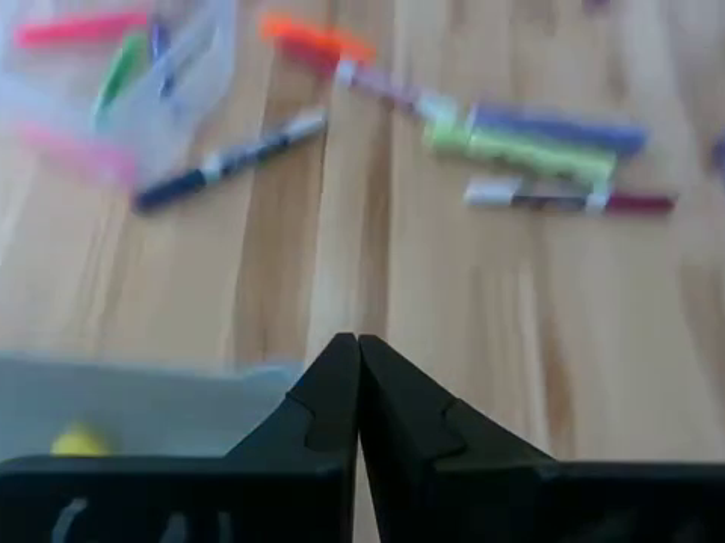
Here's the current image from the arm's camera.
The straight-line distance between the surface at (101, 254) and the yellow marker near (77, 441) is 105 mm.
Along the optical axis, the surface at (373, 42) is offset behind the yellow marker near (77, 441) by 147 mm.
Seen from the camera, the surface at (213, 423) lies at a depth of 236 mm.
